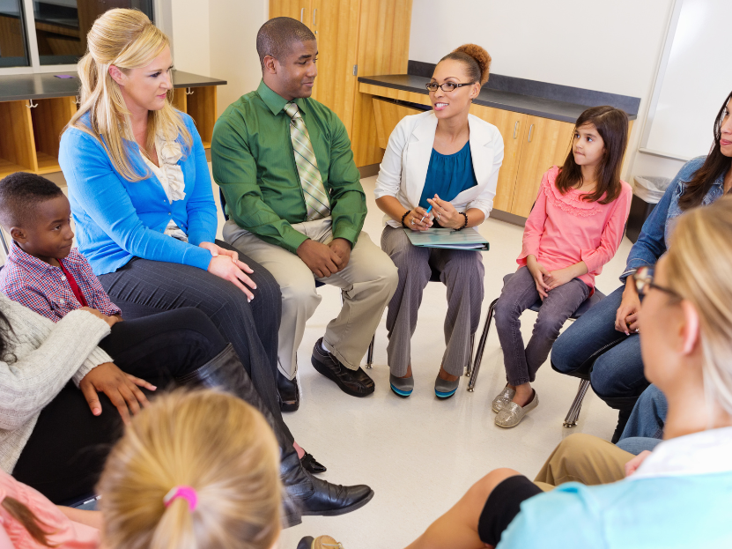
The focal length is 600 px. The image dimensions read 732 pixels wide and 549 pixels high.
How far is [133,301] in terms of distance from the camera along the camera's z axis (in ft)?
5.86

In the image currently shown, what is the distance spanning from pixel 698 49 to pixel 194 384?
356 cm

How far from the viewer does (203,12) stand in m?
4.89

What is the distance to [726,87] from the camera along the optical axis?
11.5 feet

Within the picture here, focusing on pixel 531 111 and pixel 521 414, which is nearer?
pixel 521 414

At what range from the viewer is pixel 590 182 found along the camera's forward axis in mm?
2205

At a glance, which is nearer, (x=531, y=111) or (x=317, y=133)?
(x=317, y=133)

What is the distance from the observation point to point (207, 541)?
2.06 feet

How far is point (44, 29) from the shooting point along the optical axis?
4286 mm

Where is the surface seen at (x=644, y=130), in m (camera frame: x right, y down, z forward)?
(1.81, -0.93, 3.87)

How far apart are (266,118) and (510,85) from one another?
267 centimetres

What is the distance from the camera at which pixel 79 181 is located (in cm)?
173

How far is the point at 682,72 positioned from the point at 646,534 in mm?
3679

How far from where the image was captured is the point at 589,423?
87.3 inches

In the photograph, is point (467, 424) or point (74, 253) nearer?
point (74, 253)

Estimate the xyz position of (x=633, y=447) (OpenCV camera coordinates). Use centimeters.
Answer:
(60, 39, 135)

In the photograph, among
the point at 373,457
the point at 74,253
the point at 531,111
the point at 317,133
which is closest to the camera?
the point at 74,253

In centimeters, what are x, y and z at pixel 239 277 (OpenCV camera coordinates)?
(-39, 1, 185)

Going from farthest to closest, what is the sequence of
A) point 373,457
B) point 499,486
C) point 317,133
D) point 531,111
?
point 531,111, point 317,133, point 373,457, point 499,486

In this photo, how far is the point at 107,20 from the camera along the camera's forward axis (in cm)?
176

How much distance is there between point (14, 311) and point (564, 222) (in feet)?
5.81

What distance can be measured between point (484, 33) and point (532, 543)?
418cm

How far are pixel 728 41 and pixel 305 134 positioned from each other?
2.73 metres
